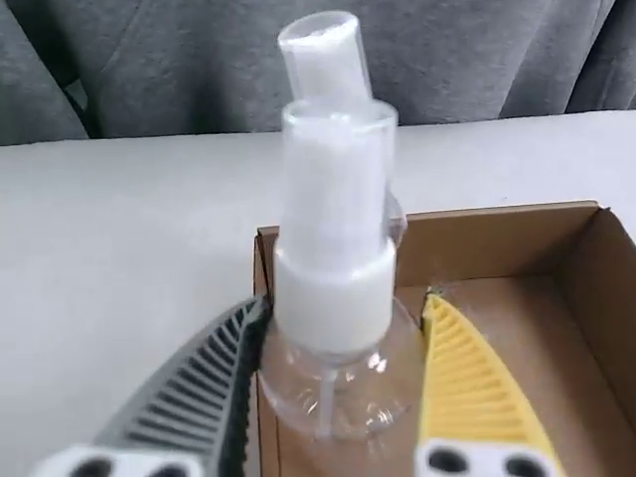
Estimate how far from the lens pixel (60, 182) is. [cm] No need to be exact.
27 cm
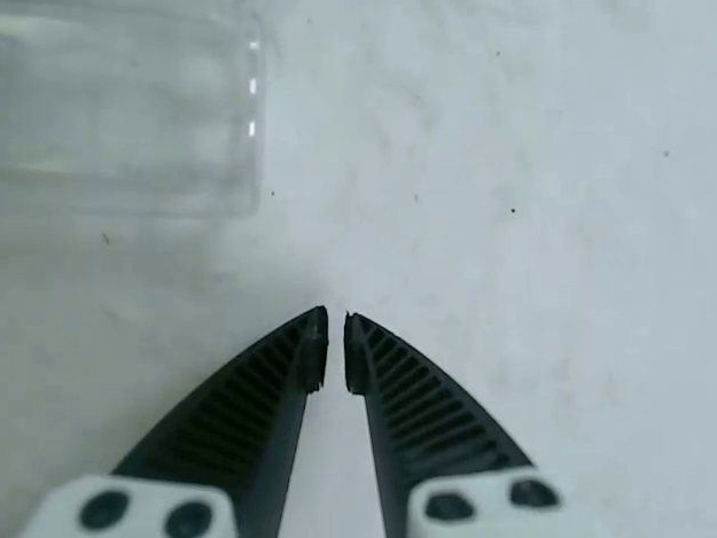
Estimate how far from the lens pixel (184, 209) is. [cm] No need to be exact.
14 cm
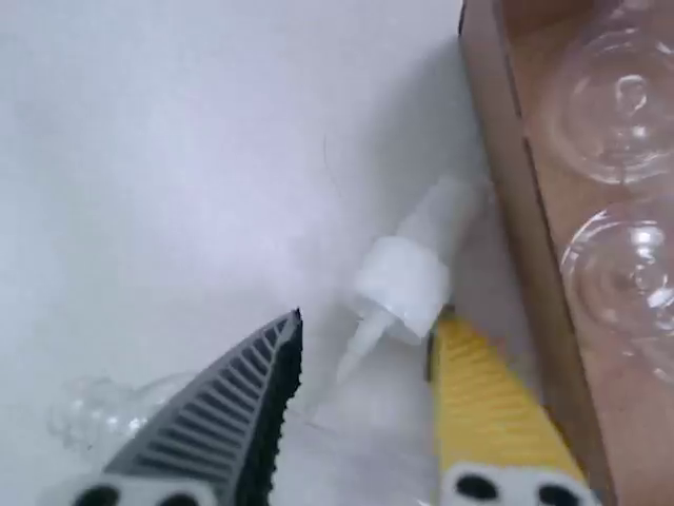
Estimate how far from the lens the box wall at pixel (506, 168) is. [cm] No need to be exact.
13 cm
